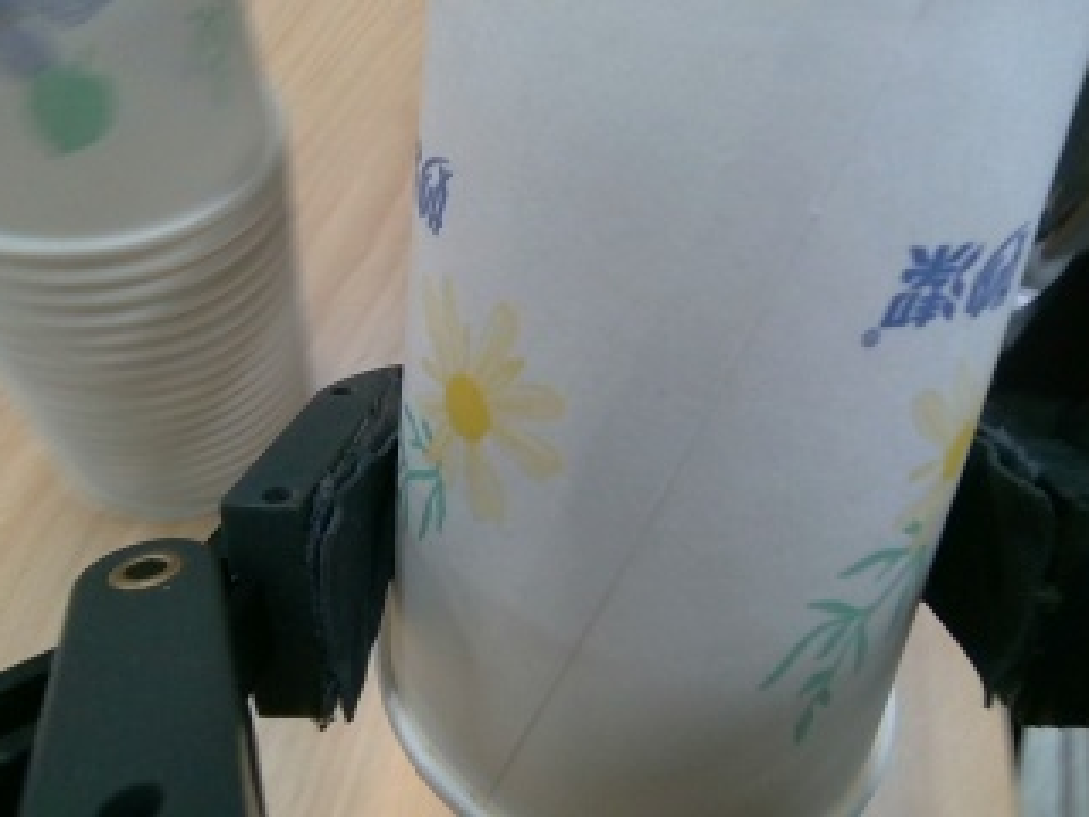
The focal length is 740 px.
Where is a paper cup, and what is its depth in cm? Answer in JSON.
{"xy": [736, 178], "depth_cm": 5.3}
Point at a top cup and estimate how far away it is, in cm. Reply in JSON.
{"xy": [59, 117], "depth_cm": 10.9}
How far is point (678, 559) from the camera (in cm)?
6.6
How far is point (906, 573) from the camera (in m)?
0.072
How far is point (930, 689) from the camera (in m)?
0.223
